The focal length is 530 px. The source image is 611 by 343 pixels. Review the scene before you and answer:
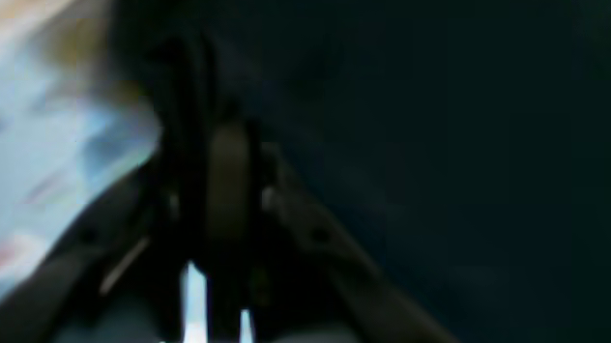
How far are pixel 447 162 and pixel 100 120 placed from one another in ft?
0.484

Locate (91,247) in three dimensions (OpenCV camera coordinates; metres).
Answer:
(-0.034, 0.012, 0.078)

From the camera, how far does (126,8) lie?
0.548 ft

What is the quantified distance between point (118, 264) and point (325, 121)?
0.141 metres

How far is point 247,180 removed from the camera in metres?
0.104

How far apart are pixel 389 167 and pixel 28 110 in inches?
5.54

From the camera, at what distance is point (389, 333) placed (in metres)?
0.069

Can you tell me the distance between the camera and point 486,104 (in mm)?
250

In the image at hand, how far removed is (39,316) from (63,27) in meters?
0.122

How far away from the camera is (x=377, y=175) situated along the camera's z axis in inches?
8.77

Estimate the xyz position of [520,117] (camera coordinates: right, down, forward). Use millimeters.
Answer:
(95, -24, 261)

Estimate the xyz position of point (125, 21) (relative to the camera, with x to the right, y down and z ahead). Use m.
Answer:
(-0.060, -0.050, 0.167)

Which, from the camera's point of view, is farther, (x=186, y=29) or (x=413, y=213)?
(x=413, y=213)

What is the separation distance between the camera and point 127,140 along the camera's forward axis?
173 millimetres

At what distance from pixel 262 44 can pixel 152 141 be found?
54mm

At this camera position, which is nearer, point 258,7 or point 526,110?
point 258,7

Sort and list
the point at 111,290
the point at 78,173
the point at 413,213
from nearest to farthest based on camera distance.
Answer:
the point at 111,290
the point at 78,173
the point at 413,213

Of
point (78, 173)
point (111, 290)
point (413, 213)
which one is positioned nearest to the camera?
point (111, 290)

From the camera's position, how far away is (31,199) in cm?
15.7

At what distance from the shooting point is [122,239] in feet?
0.267

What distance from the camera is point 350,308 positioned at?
7.3 cm

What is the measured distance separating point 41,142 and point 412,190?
14.9 cm
